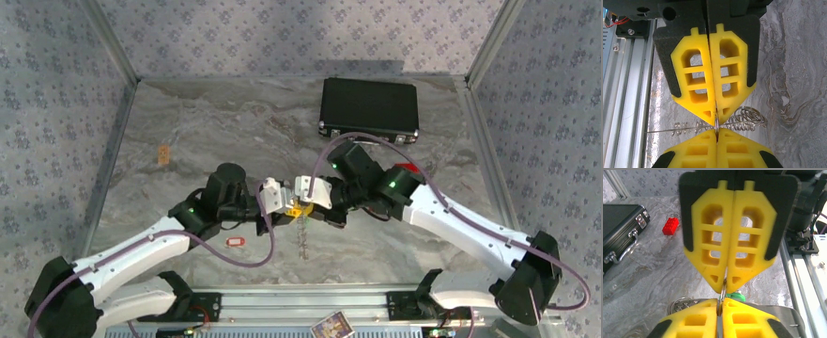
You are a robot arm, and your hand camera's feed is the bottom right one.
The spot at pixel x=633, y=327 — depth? Around 26.3 cm.
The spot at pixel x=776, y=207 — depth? Around 6.0 cm.
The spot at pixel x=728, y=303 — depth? Around 8.1 cm.
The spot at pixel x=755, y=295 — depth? Around 28.2 cm.
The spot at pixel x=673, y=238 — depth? Around 42.1 cm.
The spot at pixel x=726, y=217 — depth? Around 6.5 cm.
